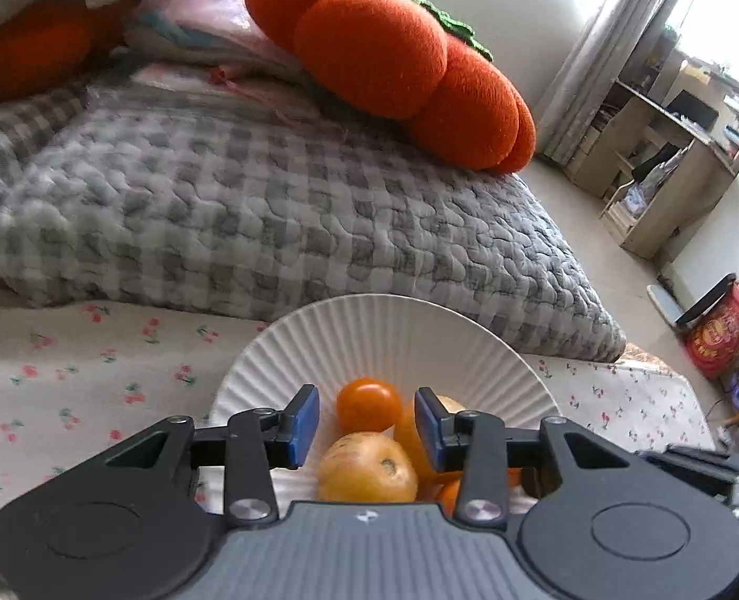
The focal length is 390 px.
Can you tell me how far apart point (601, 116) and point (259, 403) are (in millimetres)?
2372

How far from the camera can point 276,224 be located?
237 mm

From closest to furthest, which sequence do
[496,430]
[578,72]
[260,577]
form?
[260,577], [496,430], [578,72]

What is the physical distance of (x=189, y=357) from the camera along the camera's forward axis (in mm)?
215

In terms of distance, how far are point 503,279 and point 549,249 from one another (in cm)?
7.7

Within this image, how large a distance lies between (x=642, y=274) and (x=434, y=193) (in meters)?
1.74

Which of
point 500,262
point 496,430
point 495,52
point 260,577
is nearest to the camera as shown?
point 260,577

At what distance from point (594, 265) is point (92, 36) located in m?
1.64

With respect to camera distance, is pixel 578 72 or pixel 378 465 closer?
pixel 378 465

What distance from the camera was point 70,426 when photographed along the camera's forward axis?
161mm

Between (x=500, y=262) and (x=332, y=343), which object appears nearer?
(x=332, y=343)

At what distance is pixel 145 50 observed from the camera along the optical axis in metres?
0.31

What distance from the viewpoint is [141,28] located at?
0.977ft

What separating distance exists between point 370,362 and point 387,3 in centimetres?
27.6

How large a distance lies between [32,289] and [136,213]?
0.09m

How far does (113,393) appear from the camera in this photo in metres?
0.18

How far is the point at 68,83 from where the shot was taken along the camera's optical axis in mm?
287

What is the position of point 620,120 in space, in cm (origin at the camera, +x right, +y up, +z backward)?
(140.5, 101.1, -169.3)

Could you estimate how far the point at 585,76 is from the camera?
1.63 metres

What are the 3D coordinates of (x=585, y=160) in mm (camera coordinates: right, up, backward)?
(1240, 801, -1897)

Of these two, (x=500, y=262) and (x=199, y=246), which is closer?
(x=199, y=246)

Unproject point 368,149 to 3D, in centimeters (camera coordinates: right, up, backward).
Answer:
(-0.1, 13.3, -32.9)

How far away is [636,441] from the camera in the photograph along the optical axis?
300 millimetres
